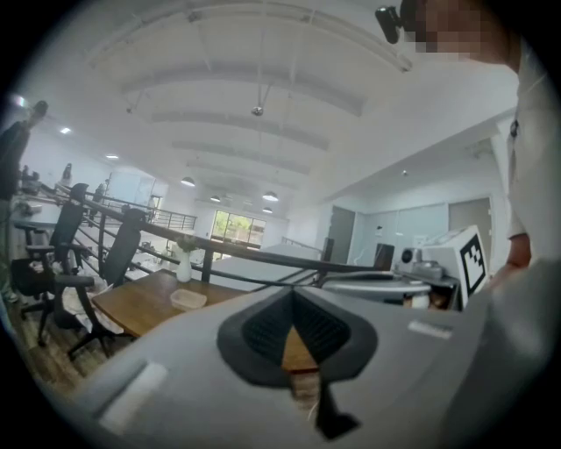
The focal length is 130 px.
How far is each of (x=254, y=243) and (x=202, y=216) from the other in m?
3.084

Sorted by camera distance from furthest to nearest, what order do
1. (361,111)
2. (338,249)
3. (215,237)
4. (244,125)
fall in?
(215,237)
(338,249)
(244,125)
(361,111)

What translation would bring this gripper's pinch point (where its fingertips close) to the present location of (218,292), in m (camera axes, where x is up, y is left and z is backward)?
(-0.415, 0.462, -0.654)

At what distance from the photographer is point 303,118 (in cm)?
265.2

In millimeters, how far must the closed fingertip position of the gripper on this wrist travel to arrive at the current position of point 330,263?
1126

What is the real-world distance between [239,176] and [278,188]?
75.70 inches

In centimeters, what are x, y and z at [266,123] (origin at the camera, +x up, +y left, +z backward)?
(260.5, 55.0, -298.0)

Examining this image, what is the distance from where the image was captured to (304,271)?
104.16 inches

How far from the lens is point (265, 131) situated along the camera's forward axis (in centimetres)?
310.6

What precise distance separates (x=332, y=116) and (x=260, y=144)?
223.1 cm

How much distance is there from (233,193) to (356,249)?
6.133 meters

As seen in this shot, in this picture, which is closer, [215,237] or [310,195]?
[310,195]

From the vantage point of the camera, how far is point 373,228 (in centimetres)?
369.0

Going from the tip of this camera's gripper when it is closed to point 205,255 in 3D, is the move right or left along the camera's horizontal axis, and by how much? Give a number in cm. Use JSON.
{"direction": "left", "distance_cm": 64.6}

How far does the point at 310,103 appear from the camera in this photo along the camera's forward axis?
219.2 centimetres

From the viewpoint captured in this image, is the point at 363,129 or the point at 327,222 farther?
the point at 327,222

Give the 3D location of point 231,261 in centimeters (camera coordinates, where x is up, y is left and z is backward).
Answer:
(-74.0, 102.8, -230.9)

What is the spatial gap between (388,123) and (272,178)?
201.13 inches

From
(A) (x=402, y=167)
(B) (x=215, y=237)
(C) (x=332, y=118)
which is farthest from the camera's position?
(B) (x=215, y=237)

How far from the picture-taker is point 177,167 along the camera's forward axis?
177.72 inches

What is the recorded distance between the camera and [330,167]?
10.320 ft

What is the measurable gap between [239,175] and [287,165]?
2.398m

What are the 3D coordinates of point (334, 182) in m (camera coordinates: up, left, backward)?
(0.862, -1.036, -2.739)

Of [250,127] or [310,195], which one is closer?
[250,127]

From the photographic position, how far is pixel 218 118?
114.73 inches

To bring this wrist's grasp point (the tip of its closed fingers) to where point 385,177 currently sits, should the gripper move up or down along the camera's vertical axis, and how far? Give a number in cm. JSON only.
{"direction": "up", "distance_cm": 68.8}

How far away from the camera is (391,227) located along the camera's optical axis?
3.069 m
